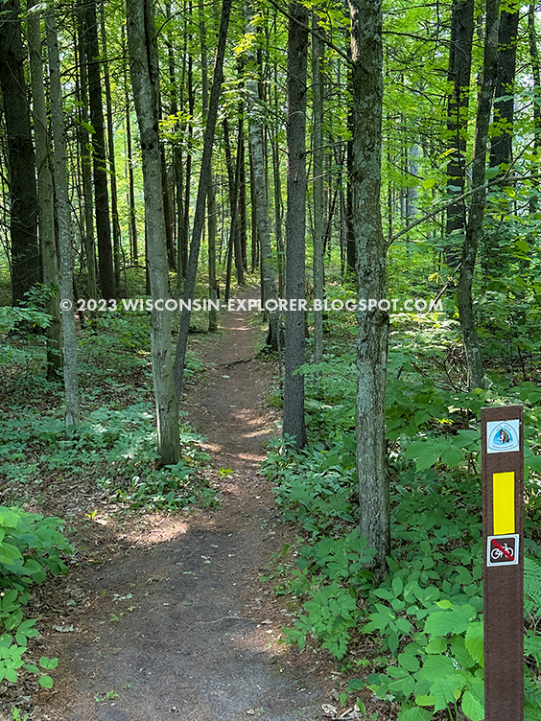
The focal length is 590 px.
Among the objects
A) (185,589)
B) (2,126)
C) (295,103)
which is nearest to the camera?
(185,589)

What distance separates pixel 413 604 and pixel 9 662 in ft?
7.94

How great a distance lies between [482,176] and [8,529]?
4.97 m

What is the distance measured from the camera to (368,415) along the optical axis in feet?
13.7

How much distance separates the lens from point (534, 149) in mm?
5717

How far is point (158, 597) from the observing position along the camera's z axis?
501 centimetres

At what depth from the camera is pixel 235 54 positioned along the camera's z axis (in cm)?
1224

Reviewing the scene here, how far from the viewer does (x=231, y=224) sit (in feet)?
72.5

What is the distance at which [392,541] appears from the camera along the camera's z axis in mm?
4608

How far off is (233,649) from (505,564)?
253 cm

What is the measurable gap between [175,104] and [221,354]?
26.6 ft

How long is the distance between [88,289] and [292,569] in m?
12.4

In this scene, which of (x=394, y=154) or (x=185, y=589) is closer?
(x=185, y=589)

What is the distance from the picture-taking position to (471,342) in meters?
5.24

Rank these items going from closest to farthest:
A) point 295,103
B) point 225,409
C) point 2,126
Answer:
point 295,103, point 225,409, point 2,126

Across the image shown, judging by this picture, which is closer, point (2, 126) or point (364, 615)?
point (364, 615)

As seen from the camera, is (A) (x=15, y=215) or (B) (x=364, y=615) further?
(A) (x=15, y=215)

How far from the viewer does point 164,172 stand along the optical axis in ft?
50.8

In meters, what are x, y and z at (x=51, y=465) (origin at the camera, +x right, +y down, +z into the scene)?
(-2.70, 1.27, 7.31)

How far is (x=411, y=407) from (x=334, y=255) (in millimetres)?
36624

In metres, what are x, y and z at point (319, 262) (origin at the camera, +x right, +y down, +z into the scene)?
(0.80, -1.61, 9.48)

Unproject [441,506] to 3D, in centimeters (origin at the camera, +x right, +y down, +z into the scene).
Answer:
(134, 113, 479)

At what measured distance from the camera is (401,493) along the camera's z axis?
5.21m
